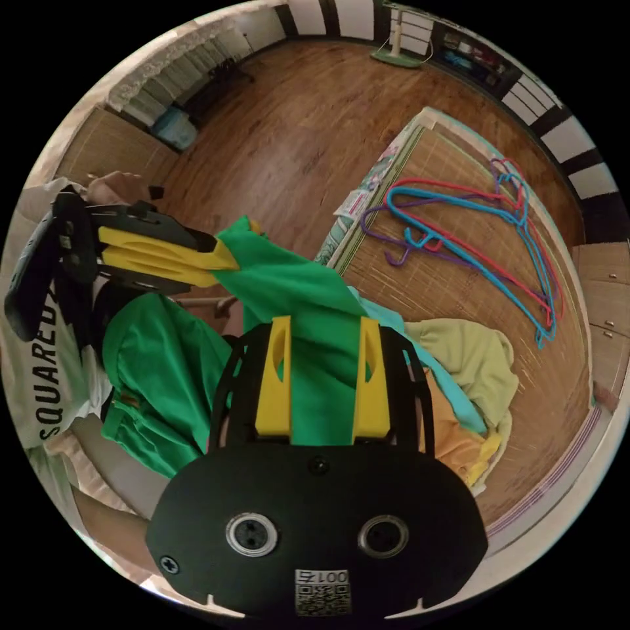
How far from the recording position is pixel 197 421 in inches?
10.32

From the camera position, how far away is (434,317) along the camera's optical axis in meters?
0.26

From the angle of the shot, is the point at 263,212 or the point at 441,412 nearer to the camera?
the point at 441,412

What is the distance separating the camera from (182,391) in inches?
10.40

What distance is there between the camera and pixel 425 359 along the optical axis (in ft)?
0.67

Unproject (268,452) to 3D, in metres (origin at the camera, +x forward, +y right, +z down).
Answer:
(0.046, -0.015, 0.040)

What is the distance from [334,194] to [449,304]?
83.3 centimetres

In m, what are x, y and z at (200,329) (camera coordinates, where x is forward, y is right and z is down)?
(0.313, -0.226, 0.021)

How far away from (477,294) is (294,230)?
840mm

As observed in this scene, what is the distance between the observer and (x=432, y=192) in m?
0.21

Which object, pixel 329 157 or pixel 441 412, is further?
pixel 329 157

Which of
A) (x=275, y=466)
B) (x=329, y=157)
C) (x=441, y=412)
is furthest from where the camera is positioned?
(x=329, y=157)

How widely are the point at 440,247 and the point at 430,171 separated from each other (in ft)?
0.46

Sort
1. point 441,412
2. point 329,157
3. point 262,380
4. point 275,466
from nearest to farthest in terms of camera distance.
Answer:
1. point 275,466
2. point 262,380
3. point 441,412
4. point 329,157

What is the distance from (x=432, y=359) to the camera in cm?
20.4

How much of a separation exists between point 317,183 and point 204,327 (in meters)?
0.89

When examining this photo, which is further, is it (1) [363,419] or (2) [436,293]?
(2) [436,293]

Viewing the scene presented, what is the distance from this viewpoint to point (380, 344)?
0.09m

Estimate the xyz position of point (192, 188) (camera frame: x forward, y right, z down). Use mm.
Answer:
(877, -841, -872)

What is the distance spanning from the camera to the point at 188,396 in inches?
10.14

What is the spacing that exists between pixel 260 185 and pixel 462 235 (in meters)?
1.02

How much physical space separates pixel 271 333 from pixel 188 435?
1.286ft

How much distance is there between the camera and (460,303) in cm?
24.8
